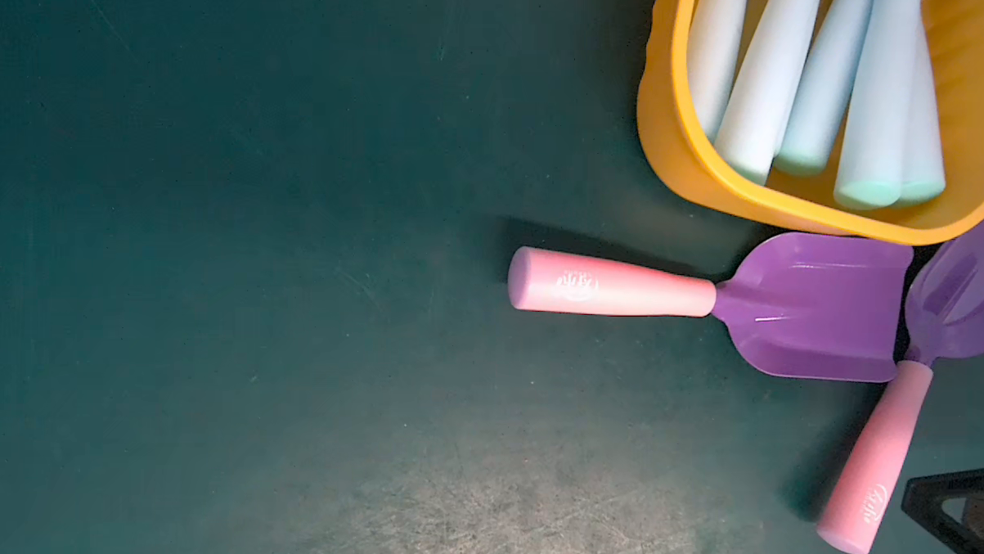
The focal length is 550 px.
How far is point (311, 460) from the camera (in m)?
0.26
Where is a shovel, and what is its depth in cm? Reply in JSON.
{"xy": [808, 302], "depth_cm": 28.3}
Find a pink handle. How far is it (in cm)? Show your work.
Pixel: (862, 493)
Edge pixels: (838, 549), (916, 362)
Size in the image = √((916 − 838)² + (549 − 362)²) = 203 px
Real size ≈ 10.5 cm
Distance from the camera = focal length × real size ÷ size in the image = 550 × 10.5 ÷ 203 = 28.4 cm
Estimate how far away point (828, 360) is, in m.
0.29
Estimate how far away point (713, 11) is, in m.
0.25
